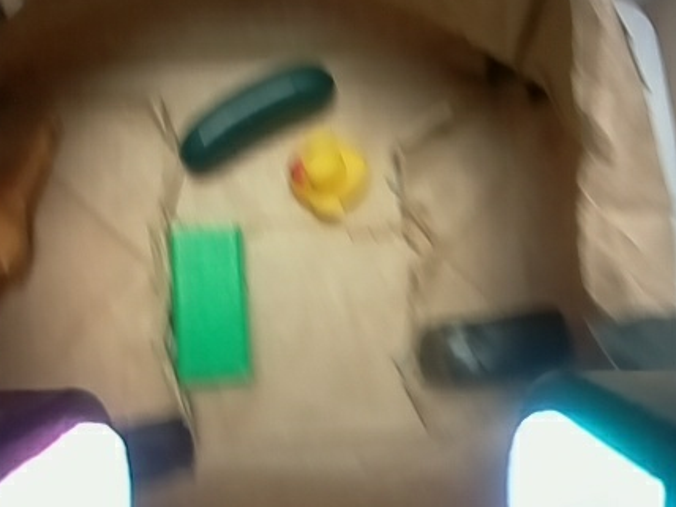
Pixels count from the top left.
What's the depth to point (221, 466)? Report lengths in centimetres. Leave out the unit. 20.9
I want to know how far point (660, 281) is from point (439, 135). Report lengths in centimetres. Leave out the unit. 12.6
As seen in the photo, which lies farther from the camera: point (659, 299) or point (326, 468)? point (326, 468)
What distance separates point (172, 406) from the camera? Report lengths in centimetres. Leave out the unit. 21.0
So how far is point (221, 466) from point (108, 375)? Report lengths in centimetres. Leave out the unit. 6.0
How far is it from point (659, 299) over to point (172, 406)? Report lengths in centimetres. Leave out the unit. 17.5
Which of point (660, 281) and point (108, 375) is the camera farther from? point (108, 375)
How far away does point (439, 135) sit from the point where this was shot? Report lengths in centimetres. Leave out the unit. 24.0
